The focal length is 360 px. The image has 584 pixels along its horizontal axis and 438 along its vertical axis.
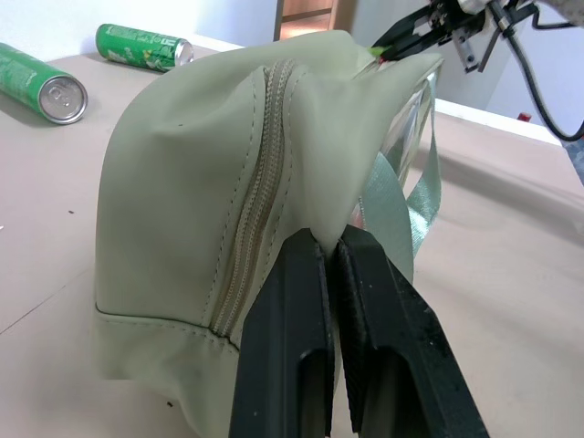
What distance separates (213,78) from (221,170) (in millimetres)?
39

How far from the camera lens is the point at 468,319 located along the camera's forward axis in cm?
25.0

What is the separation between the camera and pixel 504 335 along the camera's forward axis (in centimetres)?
24.3

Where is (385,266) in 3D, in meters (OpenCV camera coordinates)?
(0.018, 0.010, 0.071)

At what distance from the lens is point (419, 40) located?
351 millimetres

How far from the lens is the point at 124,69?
0.57 metres

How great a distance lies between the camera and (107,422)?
0.17m

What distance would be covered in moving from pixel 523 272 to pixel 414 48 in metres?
0.23

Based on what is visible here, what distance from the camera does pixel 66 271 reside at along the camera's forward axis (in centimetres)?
23.4

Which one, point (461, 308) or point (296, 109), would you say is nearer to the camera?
point (296, 109)

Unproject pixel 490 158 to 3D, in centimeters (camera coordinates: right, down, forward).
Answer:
(27.0, -8.3, 49.1)

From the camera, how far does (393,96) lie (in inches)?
4.16

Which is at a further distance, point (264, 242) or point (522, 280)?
point (522, 280)

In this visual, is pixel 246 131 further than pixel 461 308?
No

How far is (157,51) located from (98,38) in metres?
0.10

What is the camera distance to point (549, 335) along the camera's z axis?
0.25 meters

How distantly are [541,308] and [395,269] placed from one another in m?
0.26

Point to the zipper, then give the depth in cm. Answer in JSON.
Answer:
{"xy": [251, 209], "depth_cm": 10.6}
